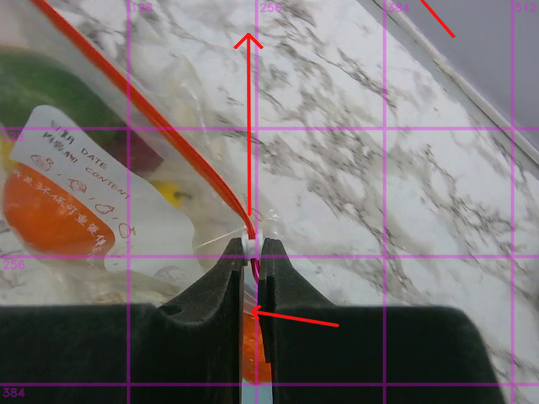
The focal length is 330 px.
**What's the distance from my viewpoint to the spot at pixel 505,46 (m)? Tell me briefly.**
It's roughly 0.378 m from the lens.

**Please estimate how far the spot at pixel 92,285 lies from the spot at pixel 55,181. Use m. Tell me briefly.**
~0.163 m

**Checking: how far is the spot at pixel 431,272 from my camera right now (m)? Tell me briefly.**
Roughly 0.378 m from the viewpoint.

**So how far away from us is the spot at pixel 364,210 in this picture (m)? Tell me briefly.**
Estimated at 0.379 m.

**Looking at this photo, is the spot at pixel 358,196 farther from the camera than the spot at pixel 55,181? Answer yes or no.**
yes

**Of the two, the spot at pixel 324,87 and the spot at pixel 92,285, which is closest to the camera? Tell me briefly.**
The spot at pixel 92,285 is in front.

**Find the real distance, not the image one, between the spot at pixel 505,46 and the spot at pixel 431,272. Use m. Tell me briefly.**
About 0.275 m.

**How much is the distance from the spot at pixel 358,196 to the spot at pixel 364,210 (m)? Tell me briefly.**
My estimate is 0.018 m.

